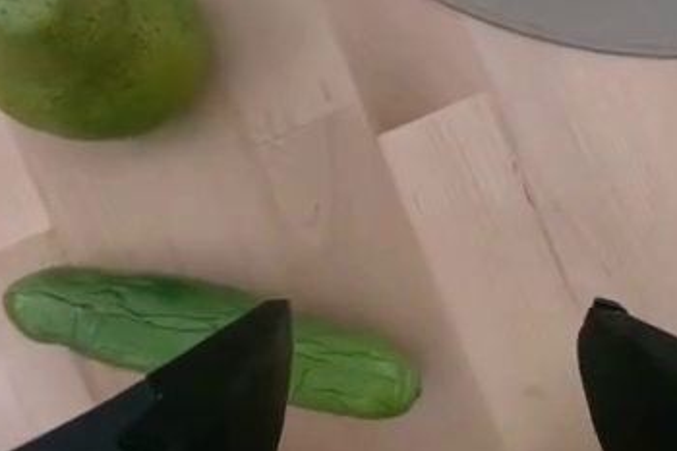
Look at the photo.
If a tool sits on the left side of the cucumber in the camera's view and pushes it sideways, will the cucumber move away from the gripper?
no

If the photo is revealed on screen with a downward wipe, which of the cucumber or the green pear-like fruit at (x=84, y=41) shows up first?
the green pear-like fruit

